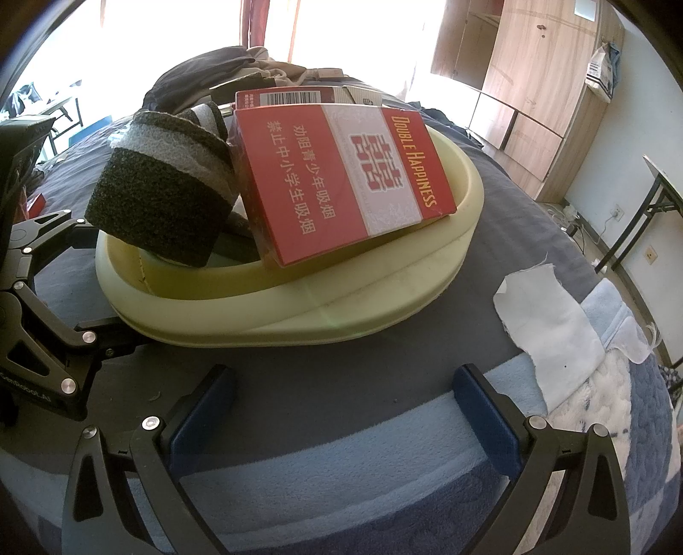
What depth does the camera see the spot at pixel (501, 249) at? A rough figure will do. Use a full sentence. The camera is separated from the spot at pixel (501, 249) by 0.17 m.
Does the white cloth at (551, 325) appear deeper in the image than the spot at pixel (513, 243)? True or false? false
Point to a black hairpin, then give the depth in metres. I can't spot any black hairpin.
